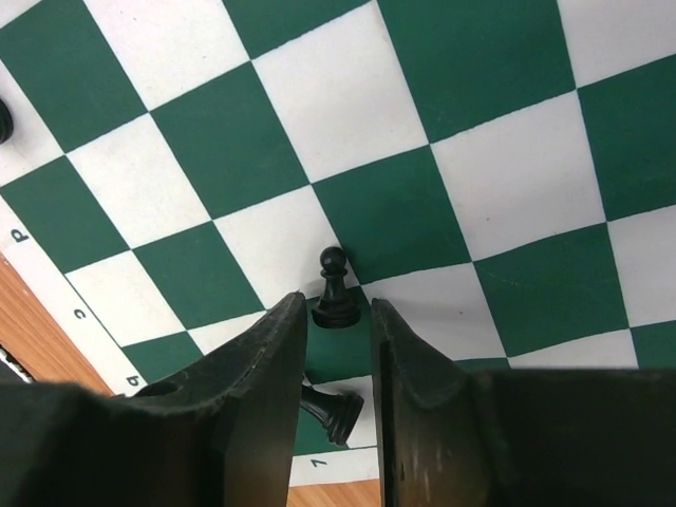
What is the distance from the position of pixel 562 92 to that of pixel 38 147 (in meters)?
0.158

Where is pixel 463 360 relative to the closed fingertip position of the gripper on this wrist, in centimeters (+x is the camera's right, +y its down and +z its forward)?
(4.3, 1.9, 0.3)

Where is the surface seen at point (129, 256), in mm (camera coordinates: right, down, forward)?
(-75, 1, 165)

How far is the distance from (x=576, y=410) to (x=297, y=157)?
0.110m

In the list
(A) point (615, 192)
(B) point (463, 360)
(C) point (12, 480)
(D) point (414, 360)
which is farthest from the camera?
(B) point (463, 360)

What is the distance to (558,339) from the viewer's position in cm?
14.0

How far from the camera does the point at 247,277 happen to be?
15.7 cm

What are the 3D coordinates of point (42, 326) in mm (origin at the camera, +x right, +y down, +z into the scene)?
(-127, 32, 199)

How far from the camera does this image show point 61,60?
134 mm

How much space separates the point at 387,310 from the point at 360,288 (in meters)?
0.022

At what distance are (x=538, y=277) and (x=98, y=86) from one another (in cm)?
14.1

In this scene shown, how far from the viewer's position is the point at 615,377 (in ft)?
0.109

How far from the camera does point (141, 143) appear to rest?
0.141m

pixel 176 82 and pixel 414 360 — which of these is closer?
pixel 414 360

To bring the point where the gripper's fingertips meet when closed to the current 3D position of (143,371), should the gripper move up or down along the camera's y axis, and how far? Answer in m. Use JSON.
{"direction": "down", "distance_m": 0.033}

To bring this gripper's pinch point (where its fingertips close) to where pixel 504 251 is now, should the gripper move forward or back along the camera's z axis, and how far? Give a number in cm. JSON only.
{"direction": "back", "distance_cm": 2.0}

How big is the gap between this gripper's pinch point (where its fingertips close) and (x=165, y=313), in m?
0.070

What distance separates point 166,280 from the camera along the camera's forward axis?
16.6 cm

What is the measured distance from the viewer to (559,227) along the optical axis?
12.2 centimetres

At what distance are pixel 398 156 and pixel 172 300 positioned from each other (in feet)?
0.331

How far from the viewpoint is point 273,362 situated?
0.096 metres

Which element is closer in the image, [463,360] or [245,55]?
[245,55]

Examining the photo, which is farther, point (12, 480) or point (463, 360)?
point (463, 360)

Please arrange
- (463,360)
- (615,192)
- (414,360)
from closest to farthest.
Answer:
1. (414,360)
2. (615,192)
3. (463,360)

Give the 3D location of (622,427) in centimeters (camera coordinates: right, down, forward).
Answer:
(2.0, 1.2, 3.1)

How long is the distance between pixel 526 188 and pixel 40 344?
8.28 inches

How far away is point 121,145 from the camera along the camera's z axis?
0.468 feet
